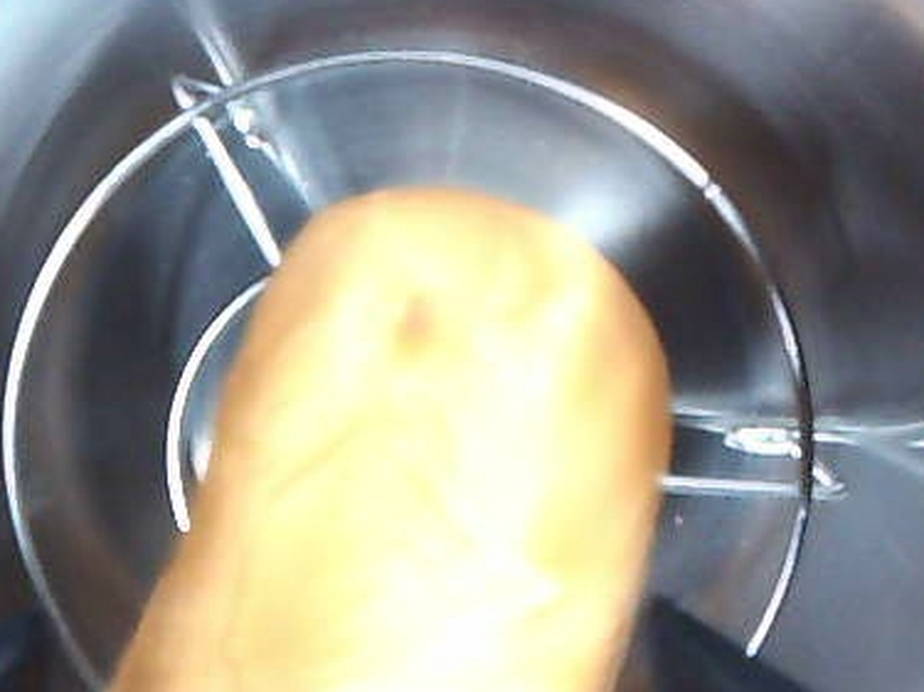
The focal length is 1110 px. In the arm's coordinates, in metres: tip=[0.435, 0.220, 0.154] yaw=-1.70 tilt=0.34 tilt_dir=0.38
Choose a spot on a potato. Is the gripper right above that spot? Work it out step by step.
Potato: at (390, 577)
Spot straight below the gripper: (356, 645)
Error right in the picture ≈ 0.005 m
Error up in the picture ≈ 0.013 m
Picture right, in the arm's axes = (cos(yaw), sin(yaw)) = (cos(-1.70), sin(-1.70)) = (-0.129, -0.992)
Picture up, in the arm's axes = (-sin(yaw), cos(yaw)) = (0.992, -0.129)
Move = error right × picture right + error up × picture up = 0.005 × (-0.129, -0.992) + 0.013 × (0.992, -0.129) = (0.012, -0.007) m
Target = tip + move = (0.435, 0.220) + (0.012, -0.007) = (0.447, 0.213) m
Length of the move = √(0.012² + (-0.007)²) = 0.014 m
Lined up (within 0.02 m)? 0.014 < 0.02, so yes
